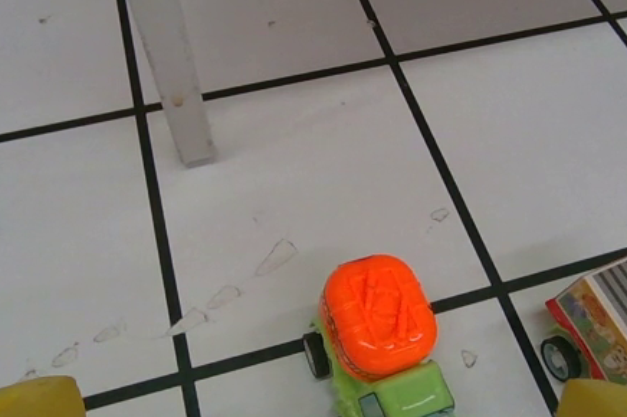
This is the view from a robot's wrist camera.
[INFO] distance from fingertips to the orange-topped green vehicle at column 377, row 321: 4.8 centimeters
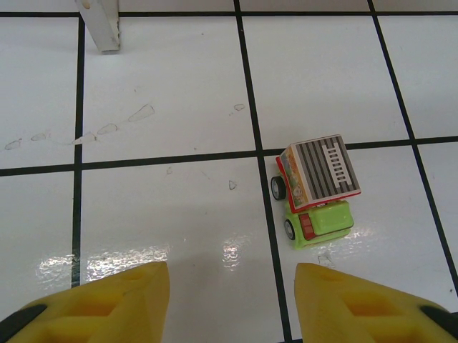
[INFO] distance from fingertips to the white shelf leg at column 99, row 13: 14.2 centimeters
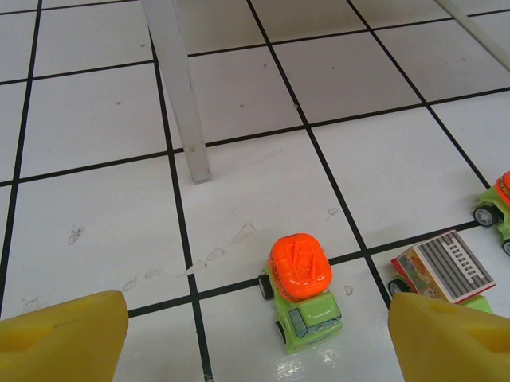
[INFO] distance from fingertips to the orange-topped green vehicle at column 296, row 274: 5.0 centimeters
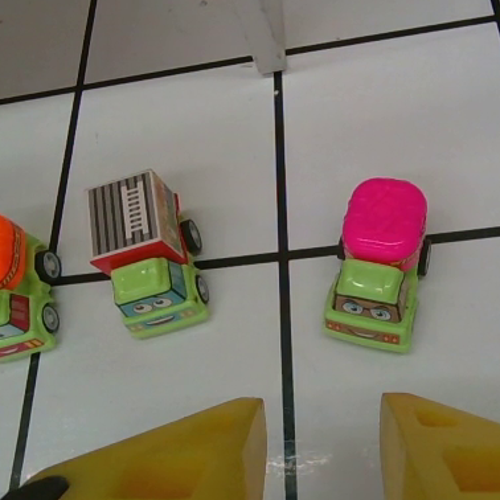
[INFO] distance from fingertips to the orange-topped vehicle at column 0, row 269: 14.5 centimeters
